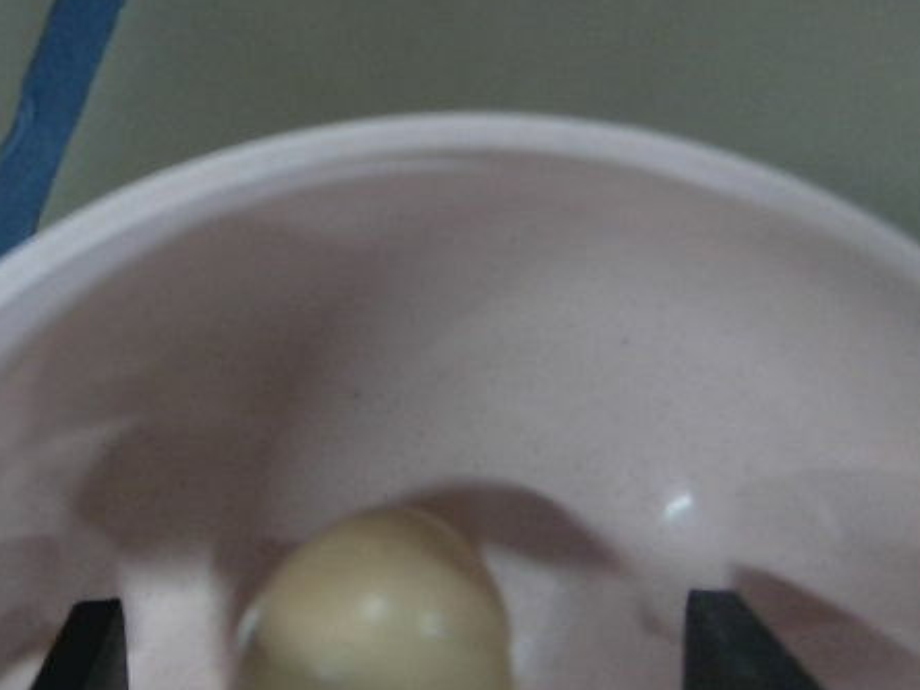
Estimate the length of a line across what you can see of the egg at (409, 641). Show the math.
Physical span ≈ 4.2 cm
Edge pixels: (241, 641), (508, 641)
Span in the image = 508 − 241 = 267 px
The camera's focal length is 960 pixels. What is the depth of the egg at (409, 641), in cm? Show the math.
Depth = focal length × physical span ÷ span in the image = 960 × 4.2 ÷ 267 = 15.1 cm
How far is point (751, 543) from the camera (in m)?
0.155
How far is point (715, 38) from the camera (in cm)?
15.9
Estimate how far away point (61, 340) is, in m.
0.148
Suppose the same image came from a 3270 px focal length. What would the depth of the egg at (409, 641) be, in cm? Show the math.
Depth = focal length × physical span ÷ span in the image = 3270 × 4.2 ÷ 267 = 51.4 cm
